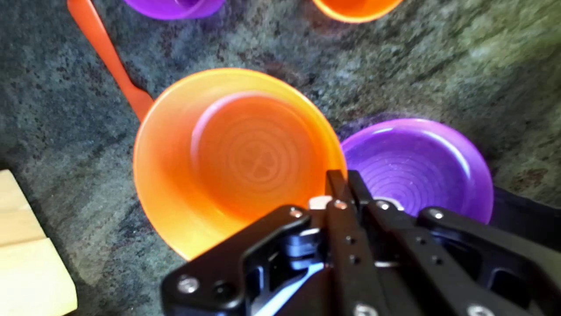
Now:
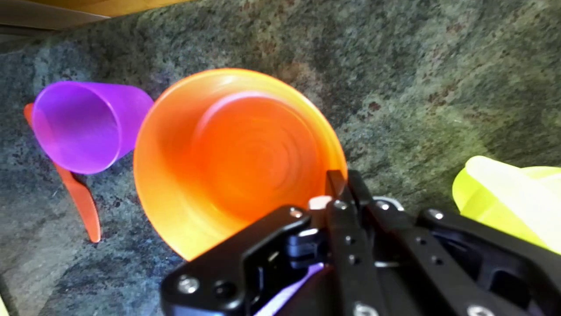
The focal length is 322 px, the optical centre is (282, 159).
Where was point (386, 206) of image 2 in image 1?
on the gripper
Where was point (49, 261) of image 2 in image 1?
[111, 200]
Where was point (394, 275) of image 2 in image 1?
on the gripper
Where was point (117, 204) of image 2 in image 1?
hidden
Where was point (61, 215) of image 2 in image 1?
[120, 136]
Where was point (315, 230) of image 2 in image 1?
moved
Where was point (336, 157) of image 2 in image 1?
moved
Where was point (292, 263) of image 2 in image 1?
moved
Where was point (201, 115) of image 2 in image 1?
moved
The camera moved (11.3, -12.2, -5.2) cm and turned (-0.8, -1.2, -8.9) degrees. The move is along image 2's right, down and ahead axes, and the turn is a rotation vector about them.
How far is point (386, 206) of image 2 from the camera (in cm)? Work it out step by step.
Same point in image 1: it moves with the camera, so can't triangulate
Depth by eye ≈ 12.8 cm
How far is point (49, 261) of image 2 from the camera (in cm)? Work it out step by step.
Same point in image 1: (111, 200)
Lens distortion: small
Without the rotation = (111, 200) rotated by (0.8, 1.2, 8.9) degrees = (116, 169)
Parallax in y = 169 − 261 = -92 px
Pixels from centre = 169 − 159 = 10 px
Depth = (focal length × move down − pixels from centre × move ahead) / parallax = (322 × (-12.2) − 10 × (-5.2)) / (-92) = (-3928.4 − (-52)) / (-92) = -3876.4 / (-92) = 42.1 cm
